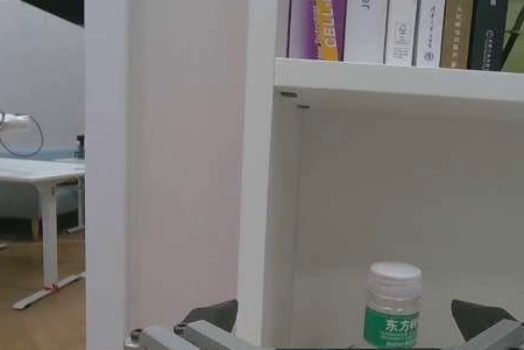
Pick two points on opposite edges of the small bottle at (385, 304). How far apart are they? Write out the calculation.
Physical span: about 3.7 cm
Opposite edges: (366, 303), (418, 307)
Apparent span = sqrt((418 - 366)^2 + (307 - 303)^2) = 52 px
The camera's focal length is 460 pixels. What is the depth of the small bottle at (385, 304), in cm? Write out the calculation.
Distance = focal length * physical span / apparent span = 460 * 3.7 / 52 = 32.7 cm
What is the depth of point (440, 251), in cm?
54.9
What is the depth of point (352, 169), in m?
0.538
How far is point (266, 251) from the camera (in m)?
0.318
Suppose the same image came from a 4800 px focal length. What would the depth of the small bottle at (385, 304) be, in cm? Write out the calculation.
Distance = focal length * physical span / apparent span = 4800 * 3.7 / 52 = 341.5 cm
